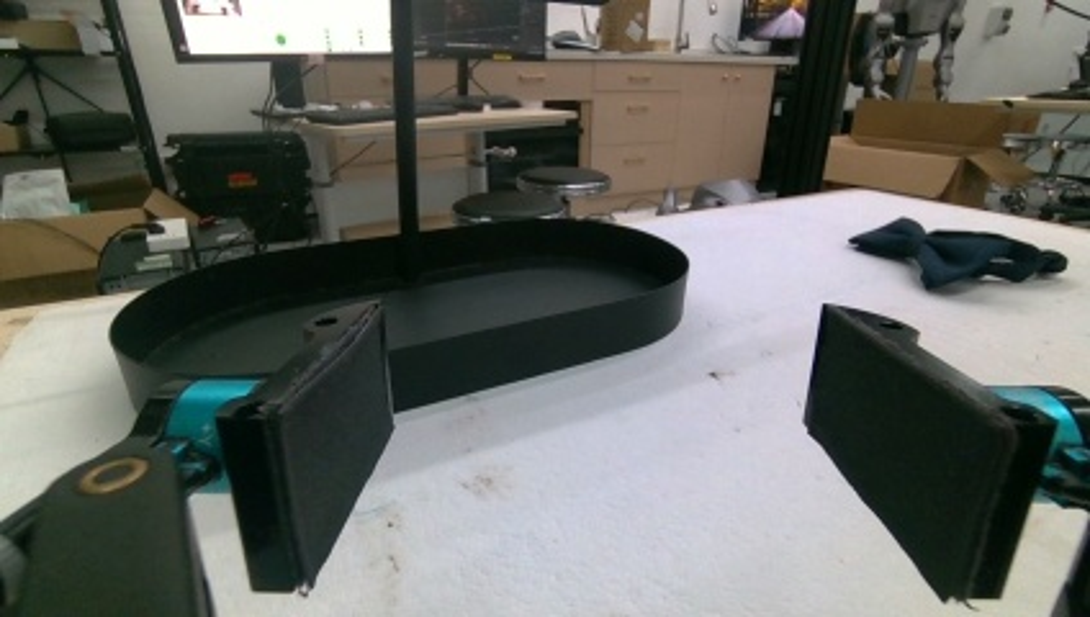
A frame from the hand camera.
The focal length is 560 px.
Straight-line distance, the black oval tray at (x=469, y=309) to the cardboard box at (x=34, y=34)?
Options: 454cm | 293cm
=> 293cm
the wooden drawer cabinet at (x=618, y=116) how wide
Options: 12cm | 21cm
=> 21cm
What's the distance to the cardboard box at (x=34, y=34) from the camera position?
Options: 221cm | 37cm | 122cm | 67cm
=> 221cm
